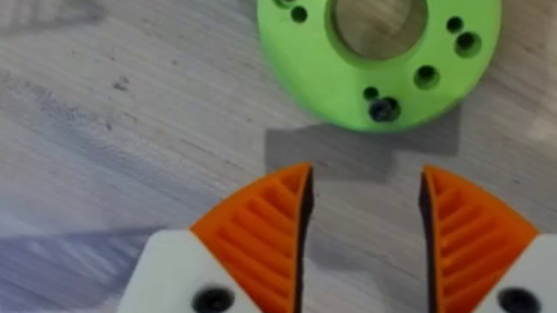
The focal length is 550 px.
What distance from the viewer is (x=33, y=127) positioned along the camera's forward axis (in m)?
0.268

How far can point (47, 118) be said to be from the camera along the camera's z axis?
26.5cm

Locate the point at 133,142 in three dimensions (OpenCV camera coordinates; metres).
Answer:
(-0.065, -0.007, 0.261)

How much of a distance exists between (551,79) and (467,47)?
0.135 feet

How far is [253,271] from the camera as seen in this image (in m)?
0.156

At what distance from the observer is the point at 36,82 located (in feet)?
0.848

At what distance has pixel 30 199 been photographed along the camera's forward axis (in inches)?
11.20

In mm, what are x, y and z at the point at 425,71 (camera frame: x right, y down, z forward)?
(58, -34, 211)

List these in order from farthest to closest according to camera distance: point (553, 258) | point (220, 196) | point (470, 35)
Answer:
point (220, 196)
point (470, 35)
point (553, 258)

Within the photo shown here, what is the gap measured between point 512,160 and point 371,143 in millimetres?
62

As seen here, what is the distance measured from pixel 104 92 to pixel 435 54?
145mm

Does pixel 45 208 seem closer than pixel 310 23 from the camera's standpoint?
No

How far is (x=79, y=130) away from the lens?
0.264 m

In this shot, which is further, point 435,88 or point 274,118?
point 274,118

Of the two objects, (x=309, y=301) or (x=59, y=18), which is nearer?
(x=59, y=18)

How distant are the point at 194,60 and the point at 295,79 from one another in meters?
0.051

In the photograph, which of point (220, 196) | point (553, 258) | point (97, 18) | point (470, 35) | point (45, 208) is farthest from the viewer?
point (45, 208)

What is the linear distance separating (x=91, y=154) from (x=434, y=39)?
0.165 m

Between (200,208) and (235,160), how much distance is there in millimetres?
32

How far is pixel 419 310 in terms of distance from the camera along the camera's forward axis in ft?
0.879

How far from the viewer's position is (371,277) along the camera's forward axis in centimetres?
26.5

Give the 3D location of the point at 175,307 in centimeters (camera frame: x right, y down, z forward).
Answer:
(-2.5, 3.8, 14.3)

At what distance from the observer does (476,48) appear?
198 mm
